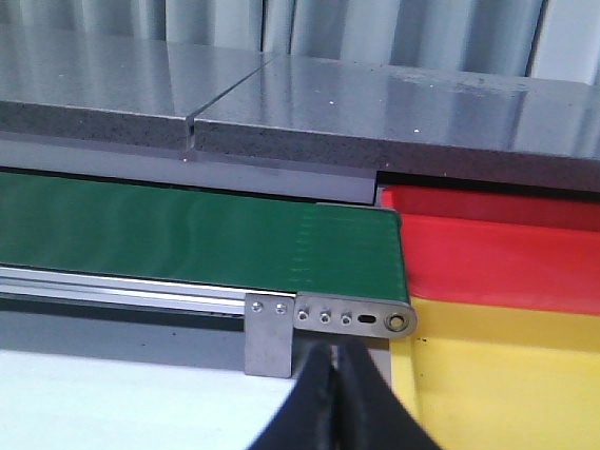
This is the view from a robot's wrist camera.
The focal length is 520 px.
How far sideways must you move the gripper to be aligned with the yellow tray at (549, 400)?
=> It's 0.145 meters to the right.
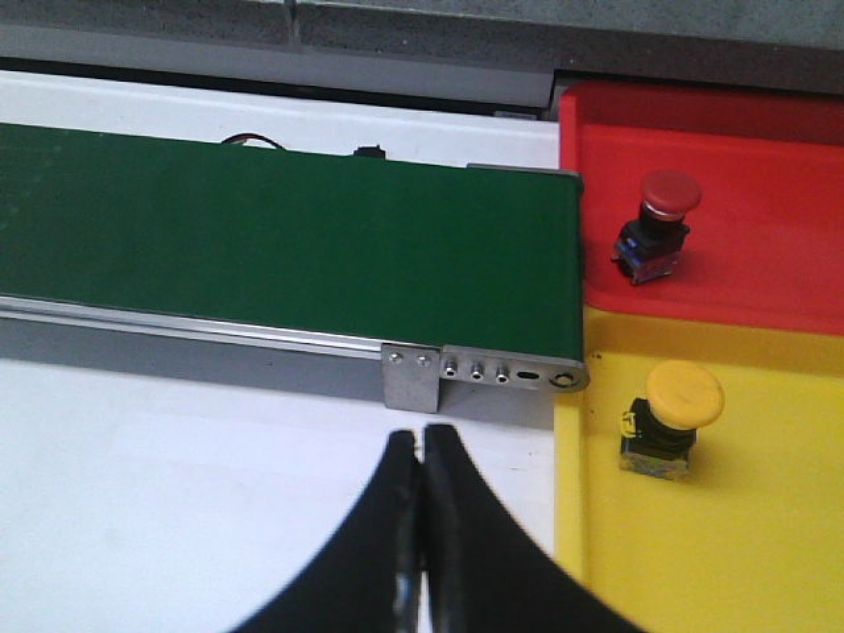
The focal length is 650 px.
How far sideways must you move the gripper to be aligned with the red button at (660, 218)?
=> It's 0.150 meters to the right.
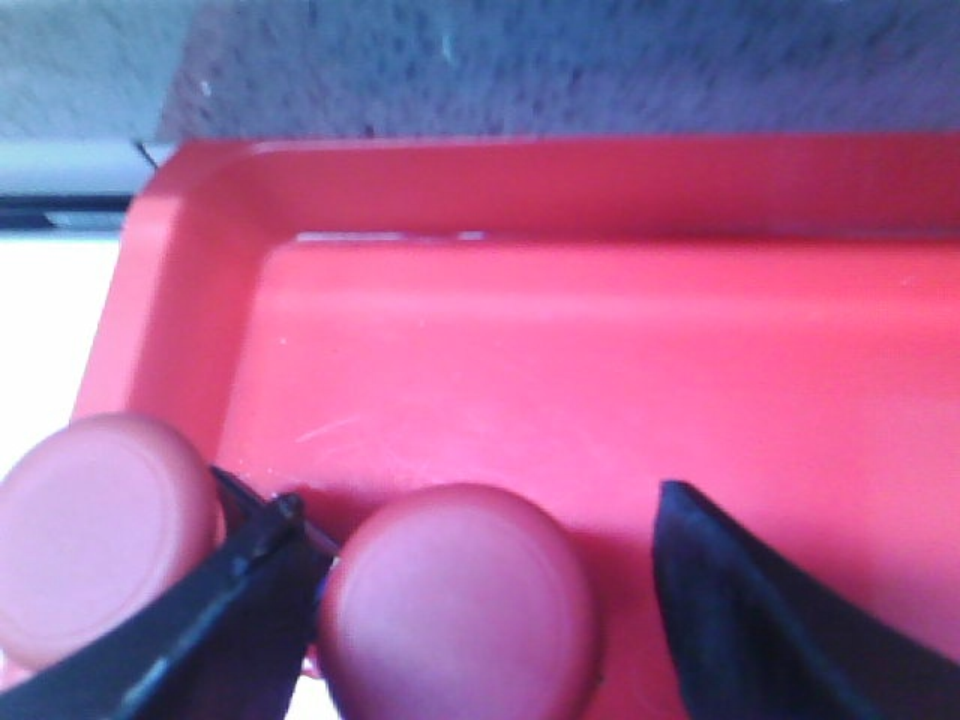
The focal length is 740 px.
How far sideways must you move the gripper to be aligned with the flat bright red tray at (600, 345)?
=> It's 0.029 meters to the right.
